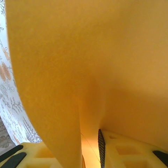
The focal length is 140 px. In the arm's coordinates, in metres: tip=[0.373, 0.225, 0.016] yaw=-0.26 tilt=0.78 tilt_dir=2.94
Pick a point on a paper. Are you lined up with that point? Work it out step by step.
Paper: at (97, 52)
Going straight down, the gripper lands at: (92, 133)
Offset right in the picture ≈ 0.002 m
Offset up in the picture ≈ 0.056 m
Picture right, in the arm's axes = (cos(yaw), sin(yaw)) = (cos(-0.26), sin(-0.26)) = (0.966, -0.257)
Picture up, in the arm's axes = (-sin(yaw), cos(yaw)) = (0.257, 0.966)
Move = offset right · picture right + offset up · picture up = 0.002 · (0.966, -0.257) + 0.056 · (0.257, 0.966) = (0.016, 0.054) m
Target = tip + move = (0.373, 0.225) + (0.016, 0.054) = (0.389, 0.279) m
Length of the move = √(0.016² + 0.054²) = 0.056 m
Lined up (within 0.02 m)? 0.056 ≥ 0.02, so no
